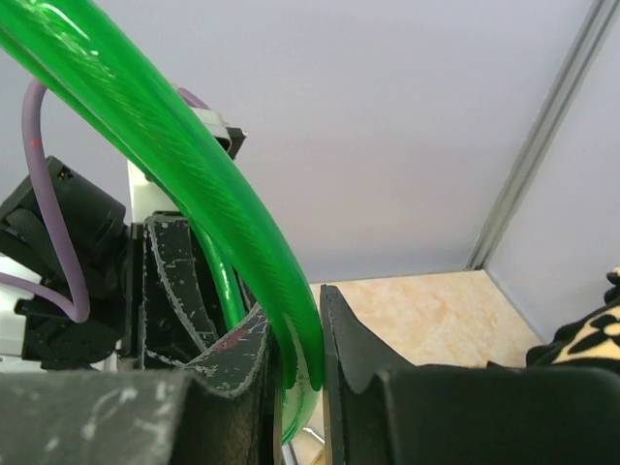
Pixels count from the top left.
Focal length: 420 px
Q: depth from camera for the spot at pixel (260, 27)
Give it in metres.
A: 0.542 m.
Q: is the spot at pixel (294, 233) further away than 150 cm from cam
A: No.
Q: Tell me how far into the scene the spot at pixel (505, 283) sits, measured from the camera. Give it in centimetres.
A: 86.6 cm.
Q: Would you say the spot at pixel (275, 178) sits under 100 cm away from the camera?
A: Yes.
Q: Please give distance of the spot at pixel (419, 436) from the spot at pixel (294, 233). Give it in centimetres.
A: 74.1 cm.
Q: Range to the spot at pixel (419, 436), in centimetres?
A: 3.2 cm.
